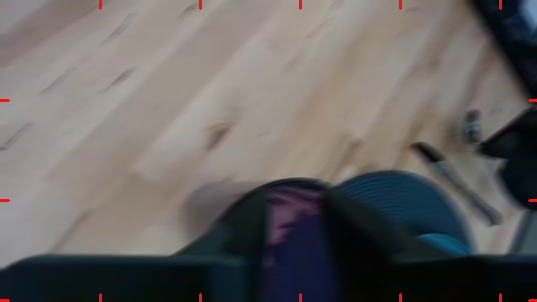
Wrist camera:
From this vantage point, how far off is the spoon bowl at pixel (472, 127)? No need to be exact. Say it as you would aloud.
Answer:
forty-three centimetres
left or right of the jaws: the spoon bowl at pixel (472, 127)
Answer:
right
